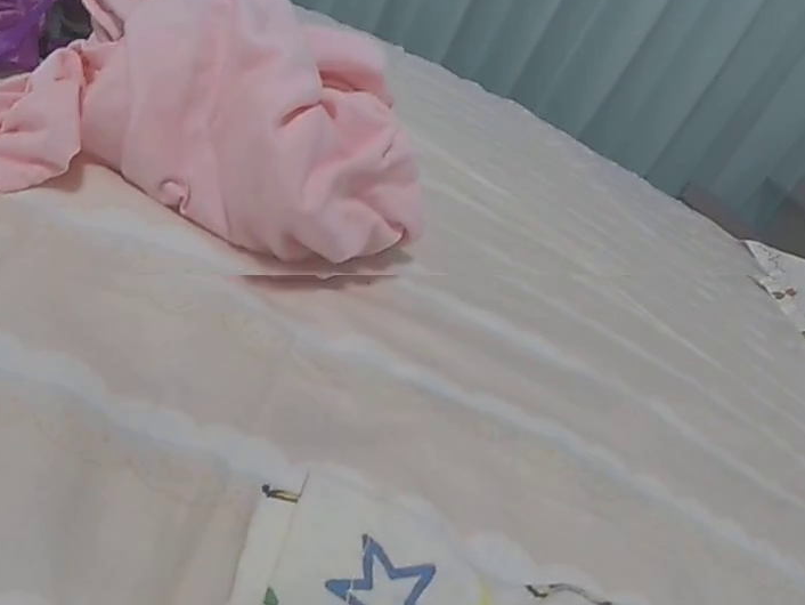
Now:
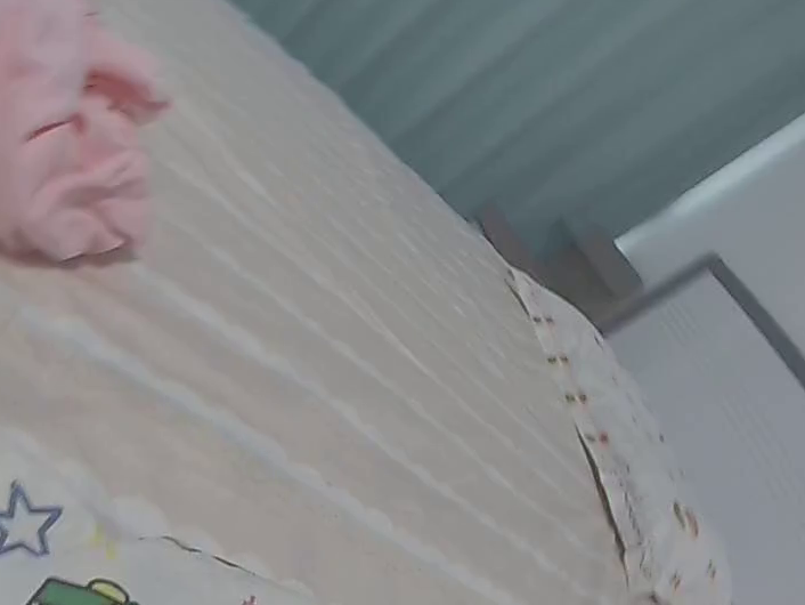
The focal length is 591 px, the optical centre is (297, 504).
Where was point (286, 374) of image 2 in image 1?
[597, 375]
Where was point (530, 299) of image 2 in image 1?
[768, 271]
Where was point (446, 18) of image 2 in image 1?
[590, 5]
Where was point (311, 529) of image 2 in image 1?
[684, 550]
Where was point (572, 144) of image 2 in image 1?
[755, 101]
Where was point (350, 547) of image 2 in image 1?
[725, 567]
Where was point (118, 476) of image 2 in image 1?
[471, 509]
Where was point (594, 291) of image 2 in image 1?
out of view
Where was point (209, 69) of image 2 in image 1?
[392, 95]
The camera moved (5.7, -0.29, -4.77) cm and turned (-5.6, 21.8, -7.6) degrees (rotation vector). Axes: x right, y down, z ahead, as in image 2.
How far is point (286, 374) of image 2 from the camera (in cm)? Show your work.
In image 1: (597, 375)
Lens distortion: too large to triangulate
Estimated depth ~ 36.5 cm
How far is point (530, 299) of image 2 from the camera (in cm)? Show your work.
In image 1: (768, 271)
Lens distortion: too large to triangulate
Estimated depth ~ 110.0 cm
